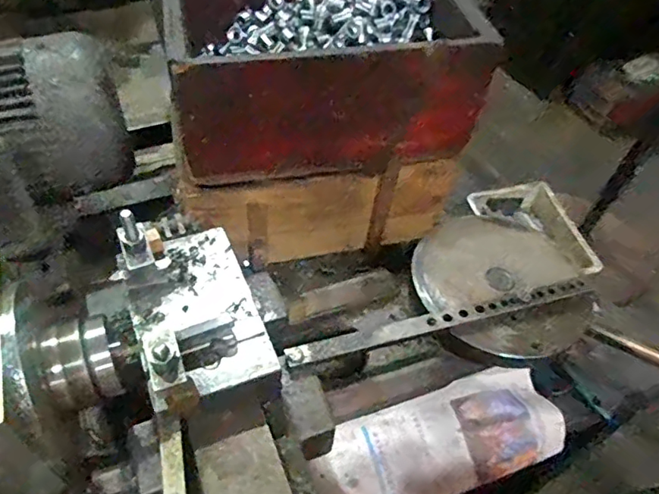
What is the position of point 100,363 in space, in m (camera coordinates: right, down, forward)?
(-0.178, 0.091, 0.397)

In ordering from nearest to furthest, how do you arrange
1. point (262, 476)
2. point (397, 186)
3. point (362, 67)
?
point (262, 476)
point (362, 67)
point (397, 186)

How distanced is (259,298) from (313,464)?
0.190 meters

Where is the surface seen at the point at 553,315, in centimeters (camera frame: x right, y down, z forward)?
(23.3, 7.4, 59.0)

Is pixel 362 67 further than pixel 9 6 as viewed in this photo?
No

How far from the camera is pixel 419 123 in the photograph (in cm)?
65.0

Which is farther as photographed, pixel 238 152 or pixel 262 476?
pixel 238 152

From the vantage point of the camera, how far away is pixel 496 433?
61.2 centimetres

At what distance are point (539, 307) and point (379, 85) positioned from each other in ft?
0.960

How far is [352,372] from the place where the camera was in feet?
1.716

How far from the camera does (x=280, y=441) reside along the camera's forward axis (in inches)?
18.34

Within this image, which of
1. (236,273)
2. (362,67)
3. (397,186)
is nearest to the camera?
(236,273)

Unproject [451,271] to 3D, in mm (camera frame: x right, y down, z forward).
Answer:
(134, 29, 616)

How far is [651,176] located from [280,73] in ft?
5.961

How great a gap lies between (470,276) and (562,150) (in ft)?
3.530

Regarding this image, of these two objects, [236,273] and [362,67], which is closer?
[236,273]

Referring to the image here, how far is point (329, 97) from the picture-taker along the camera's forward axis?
1.968 feet

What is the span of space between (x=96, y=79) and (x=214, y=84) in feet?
0.527

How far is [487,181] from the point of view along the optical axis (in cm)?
91.9

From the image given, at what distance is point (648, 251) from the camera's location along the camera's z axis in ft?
6.120

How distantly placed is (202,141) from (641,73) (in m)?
1.696

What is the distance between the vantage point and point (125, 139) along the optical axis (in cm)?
65.5

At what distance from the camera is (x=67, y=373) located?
1.266 feet
